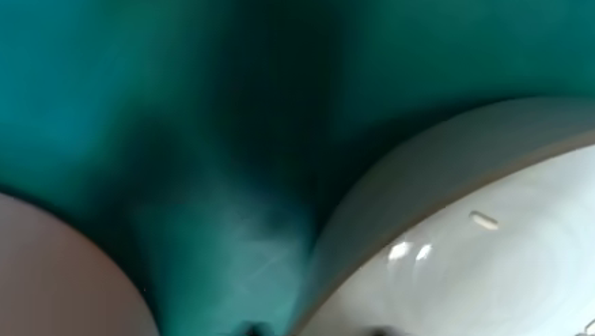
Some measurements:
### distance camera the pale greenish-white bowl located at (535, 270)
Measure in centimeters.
The depth is 11.1 centimeters.

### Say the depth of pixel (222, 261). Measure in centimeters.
The depth is 11.5 centimeters.

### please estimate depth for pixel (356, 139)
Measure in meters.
I'd estimate 0.100 meters.

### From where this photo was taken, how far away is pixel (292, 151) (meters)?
The depth is 0.102 meters.

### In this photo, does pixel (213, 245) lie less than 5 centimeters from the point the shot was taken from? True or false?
false

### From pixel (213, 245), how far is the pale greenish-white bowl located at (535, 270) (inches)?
They're about 3.3 inches apart.

